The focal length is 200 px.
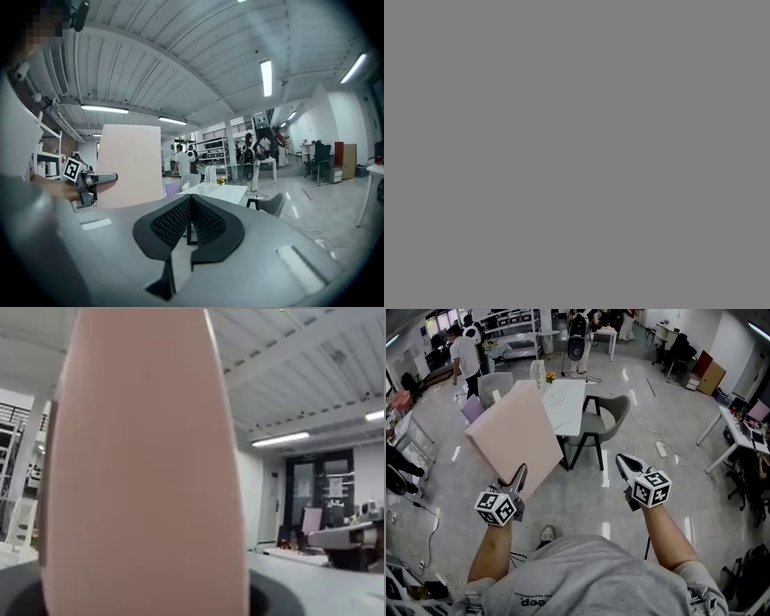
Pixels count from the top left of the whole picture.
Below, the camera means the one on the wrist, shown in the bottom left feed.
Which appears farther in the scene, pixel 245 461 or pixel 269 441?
pixel 245 461

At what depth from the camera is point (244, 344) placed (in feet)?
6.843

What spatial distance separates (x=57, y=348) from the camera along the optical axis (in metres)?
2.079

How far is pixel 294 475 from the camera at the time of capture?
547.4 centimetres

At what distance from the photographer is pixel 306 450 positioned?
5050mm

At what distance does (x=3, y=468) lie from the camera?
224.5 centimetres

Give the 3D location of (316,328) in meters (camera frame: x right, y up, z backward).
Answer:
(1.242, 1.222, -1.625)

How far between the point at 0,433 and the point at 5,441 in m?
0.168

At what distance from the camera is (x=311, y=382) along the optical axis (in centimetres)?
263.8

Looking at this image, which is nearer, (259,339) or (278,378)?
(259,339)

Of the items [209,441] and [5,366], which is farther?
[5,366]

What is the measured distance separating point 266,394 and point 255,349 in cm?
107.3

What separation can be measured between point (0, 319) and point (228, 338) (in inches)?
109.17

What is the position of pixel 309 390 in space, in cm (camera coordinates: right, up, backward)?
(179.6, 103.4, -285.4)

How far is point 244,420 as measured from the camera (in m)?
4.182

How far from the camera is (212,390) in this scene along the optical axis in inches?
3.82

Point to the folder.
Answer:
(136,441)

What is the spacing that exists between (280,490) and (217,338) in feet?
14.938
